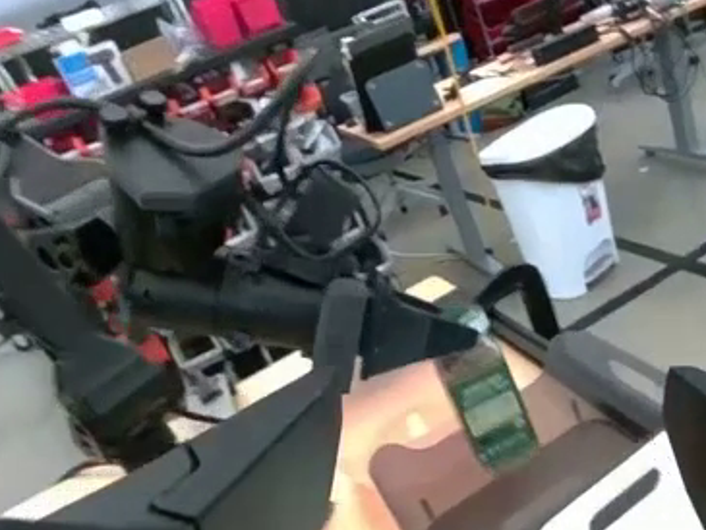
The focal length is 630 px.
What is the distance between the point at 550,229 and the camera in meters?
2.167

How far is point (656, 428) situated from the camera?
16.14 inches

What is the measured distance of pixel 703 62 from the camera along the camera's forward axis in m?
4.122

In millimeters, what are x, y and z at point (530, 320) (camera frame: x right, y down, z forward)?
(204, 63, 692)

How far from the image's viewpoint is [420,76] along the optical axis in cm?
221.8

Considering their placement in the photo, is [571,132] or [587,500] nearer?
[587,500]

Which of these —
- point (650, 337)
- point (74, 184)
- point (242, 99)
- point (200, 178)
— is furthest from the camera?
point (242, 99)

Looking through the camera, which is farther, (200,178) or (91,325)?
(91,325)

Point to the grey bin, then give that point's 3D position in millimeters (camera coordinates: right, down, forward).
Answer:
[505, 492], at (117, 174, 460)

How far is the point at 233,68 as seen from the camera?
6.983 feet

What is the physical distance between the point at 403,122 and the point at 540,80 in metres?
0.537

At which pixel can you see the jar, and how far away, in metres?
(486, 409), 0.391 metres

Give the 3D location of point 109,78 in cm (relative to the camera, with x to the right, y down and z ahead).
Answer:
(-75.4, -58.4, 210.1)

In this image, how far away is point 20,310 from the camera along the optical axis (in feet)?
1.832

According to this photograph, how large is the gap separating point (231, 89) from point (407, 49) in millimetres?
611

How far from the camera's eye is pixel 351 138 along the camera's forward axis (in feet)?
8.095

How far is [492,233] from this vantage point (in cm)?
297.9

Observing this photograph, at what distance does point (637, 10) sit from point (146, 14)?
3.241 metres

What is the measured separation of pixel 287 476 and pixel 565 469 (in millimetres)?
429
